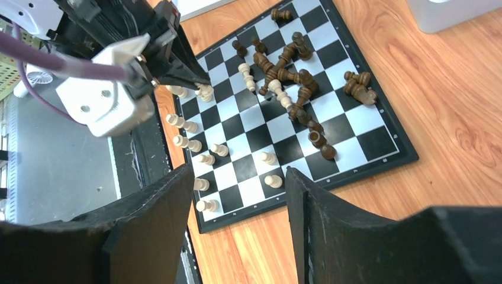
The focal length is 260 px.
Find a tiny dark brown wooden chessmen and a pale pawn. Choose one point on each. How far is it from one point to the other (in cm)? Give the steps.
Tiny dark brown wooden chessmen: pixel (361, 78), depth ≈ 28.5 cm
Pale pawn: pixel (220, 149), depth ≈ 34.5 cm
Gap in the image plane ≈ 18.4 cm
Depth gap = 34.5 - 28.5 = 6.0 cm
Straight-line distance = √(gap in the image plane² + depth gap²) = √(18.4² + 6.0²) = 19.4 cm
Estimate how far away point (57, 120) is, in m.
0.61
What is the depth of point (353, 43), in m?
0.31
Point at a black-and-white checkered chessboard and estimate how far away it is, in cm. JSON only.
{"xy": [243, 121], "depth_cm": 35.9}
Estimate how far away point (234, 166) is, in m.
0.35
